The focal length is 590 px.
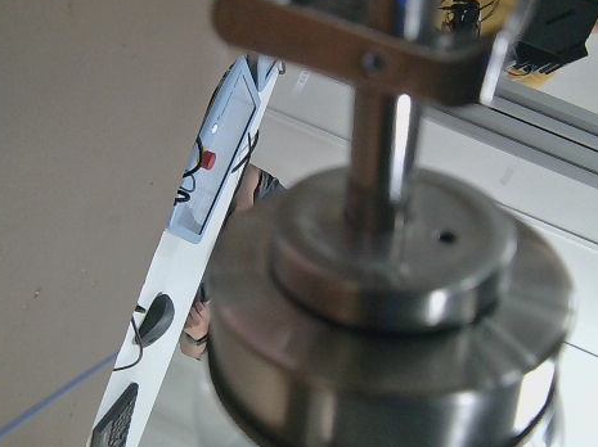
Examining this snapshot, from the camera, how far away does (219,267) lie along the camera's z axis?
173 millimetres

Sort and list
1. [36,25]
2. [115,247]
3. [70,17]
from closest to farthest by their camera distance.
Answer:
[36,25], [70,17], [115,247]

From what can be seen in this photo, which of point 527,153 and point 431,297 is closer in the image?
point 431,297

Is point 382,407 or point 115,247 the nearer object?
point 382,407

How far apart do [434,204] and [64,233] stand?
0.346 metres

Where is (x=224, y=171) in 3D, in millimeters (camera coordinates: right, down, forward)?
(-136, -95, 1088)

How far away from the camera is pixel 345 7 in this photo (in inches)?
5.95

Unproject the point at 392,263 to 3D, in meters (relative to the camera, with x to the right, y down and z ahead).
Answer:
(0.024, 0.010, 0.149)

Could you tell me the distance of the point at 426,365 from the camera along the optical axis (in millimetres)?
144

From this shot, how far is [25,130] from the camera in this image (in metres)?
0.350

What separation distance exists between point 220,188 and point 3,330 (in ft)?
2.305

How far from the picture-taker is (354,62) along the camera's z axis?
140 millimetres

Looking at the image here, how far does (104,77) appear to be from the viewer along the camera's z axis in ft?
1.354

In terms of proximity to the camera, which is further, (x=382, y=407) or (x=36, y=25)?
(x=36, y=25)

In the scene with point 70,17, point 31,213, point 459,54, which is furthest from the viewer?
point 31,213

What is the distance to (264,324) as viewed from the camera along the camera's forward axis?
153 millimetres

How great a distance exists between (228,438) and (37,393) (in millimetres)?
404

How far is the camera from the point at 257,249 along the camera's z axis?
0.568 ft

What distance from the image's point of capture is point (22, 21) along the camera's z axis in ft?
1.022

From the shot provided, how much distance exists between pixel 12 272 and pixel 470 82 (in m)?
0.358

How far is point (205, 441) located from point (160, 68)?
0.366 meters

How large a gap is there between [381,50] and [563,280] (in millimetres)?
91

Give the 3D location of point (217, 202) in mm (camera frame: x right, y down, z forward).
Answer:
(-153, -40, 1123)
